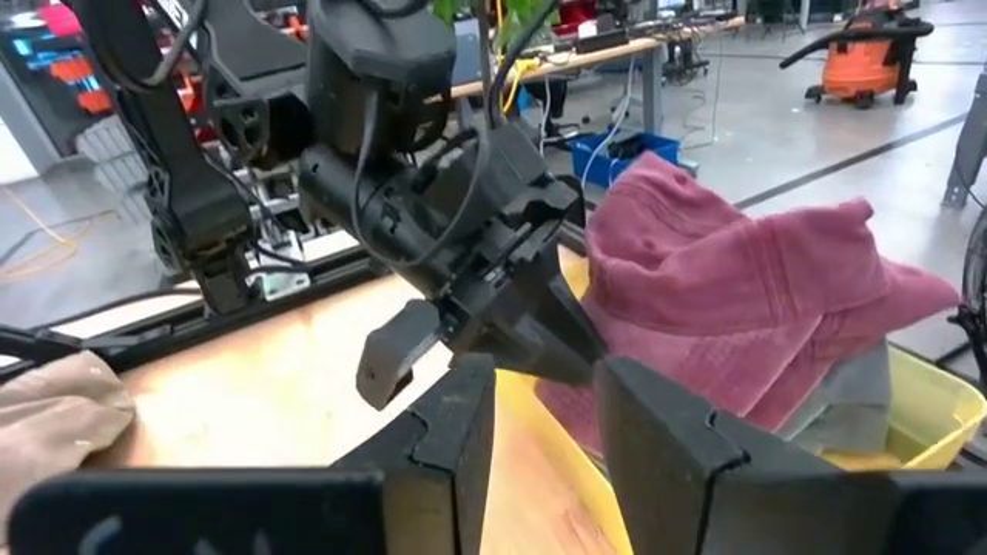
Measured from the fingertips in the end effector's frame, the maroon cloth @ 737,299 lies 10.6 centimetres right, 3.8 centimetres down and 12.8 centimetres forward.
